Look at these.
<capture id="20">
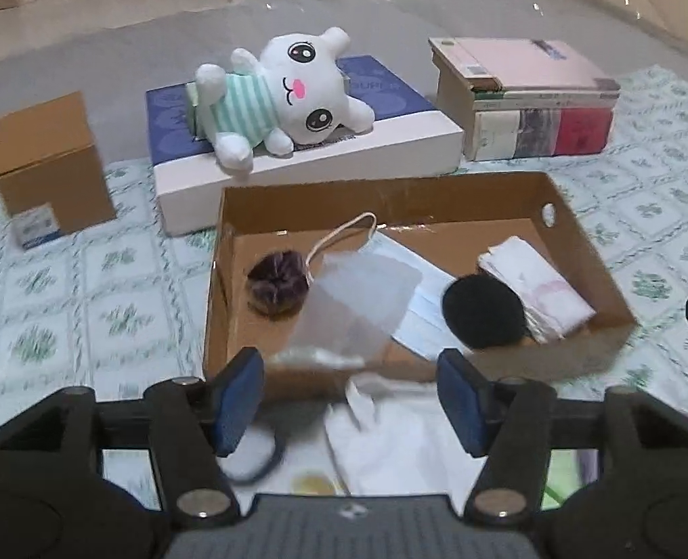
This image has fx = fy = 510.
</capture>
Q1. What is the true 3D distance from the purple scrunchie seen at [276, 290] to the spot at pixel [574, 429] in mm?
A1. 359 millimeters

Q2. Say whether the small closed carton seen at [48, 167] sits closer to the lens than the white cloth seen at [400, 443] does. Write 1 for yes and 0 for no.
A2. 0

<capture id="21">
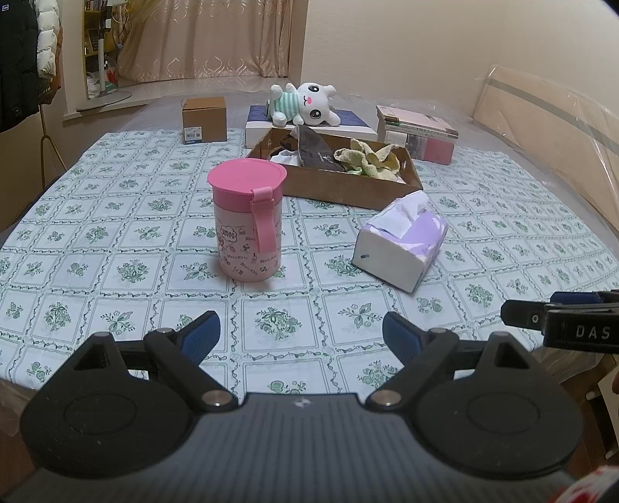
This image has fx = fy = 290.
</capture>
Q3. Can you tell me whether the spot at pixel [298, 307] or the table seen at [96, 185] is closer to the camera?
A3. The spot at pixel [298, 307]

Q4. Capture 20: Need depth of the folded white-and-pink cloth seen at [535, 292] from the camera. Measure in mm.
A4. 437 millimeters

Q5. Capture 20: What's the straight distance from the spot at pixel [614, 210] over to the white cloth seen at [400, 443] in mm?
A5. 429 millimeters

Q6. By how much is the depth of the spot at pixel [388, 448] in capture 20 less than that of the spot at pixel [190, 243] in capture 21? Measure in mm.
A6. 114 millimeters

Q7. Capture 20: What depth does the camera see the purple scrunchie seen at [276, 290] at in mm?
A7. 431 millimeters

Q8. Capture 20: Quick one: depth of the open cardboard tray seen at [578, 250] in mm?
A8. 443 millimeters

